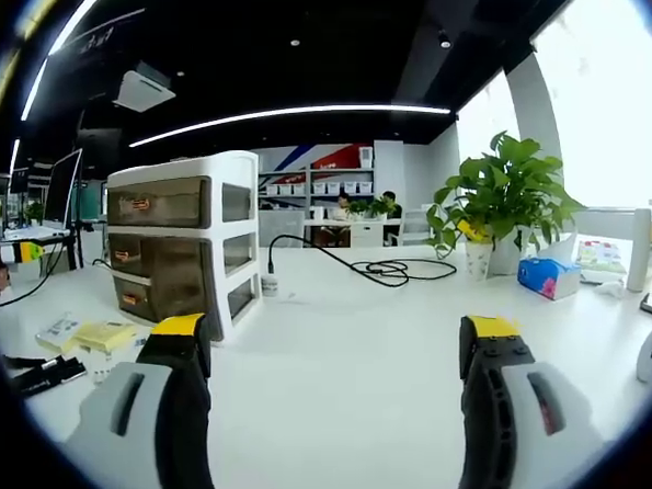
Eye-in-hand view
Input: how far away is the worktop seen at <354, 338> from the camera in this shot
Give it in meters.
Output: 0.290 metres, roughly.
Input: Could you check if point <184, 354> is closer to the camera than 0.033 metres?
Output: No
Input: how much behind point <475, 339> is point <354, 306>
Give it in meters.
Output: Looks like 0.322 metres.
